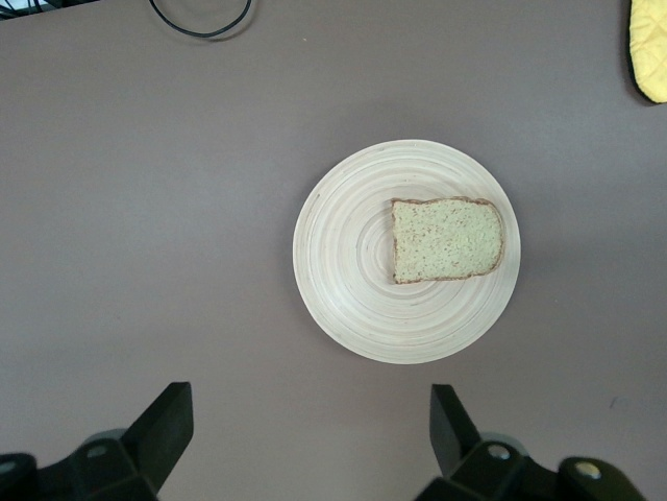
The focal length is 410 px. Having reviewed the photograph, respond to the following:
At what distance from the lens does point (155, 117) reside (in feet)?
1.883

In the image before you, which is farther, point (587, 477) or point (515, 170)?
point (515, 170)

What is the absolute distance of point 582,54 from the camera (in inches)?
21.05

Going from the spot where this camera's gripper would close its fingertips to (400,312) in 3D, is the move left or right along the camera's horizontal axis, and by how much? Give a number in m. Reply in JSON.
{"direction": "right", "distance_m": 0.102}

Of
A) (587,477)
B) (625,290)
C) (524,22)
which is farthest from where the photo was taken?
(625,290)

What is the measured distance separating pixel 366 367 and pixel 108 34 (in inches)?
23.80

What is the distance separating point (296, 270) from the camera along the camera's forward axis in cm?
56.8

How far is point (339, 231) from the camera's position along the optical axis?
0.567 metres

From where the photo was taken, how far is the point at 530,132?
0.553 m

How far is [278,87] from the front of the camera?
22.10 inches

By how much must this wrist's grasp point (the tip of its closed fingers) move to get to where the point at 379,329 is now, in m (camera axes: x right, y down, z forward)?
(0.072, 0.044, 0.417)

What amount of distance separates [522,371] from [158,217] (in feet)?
1.914

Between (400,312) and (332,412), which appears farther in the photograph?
(332,412)

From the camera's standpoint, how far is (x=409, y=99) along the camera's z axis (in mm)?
557

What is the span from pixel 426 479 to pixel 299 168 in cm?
51.2

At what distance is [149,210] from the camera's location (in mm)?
591

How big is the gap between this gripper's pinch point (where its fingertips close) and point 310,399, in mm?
481

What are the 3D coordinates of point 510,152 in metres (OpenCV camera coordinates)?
(0.241, -0.142, 0.559)

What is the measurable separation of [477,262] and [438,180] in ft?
0.402

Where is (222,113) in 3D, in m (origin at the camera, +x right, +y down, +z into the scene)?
(-0.162, -0.200, 0.569)

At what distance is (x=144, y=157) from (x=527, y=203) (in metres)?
0.553

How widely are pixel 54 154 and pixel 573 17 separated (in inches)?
29.49

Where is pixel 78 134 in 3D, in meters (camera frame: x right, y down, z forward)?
(-0.376, -0.176, 0.583)

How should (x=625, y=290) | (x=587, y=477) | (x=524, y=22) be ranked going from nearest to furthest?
(x=587, y=477), (x=524, y=22), (x=625, y=290)

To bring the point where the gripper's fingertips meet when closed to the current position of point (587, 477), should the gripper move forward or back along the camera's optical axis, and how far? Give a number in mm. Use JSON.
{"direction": "back", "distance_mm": 71}

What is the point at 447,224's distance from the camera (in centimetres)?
53.8

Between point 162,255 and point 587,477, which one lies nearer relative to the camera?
point 587,477
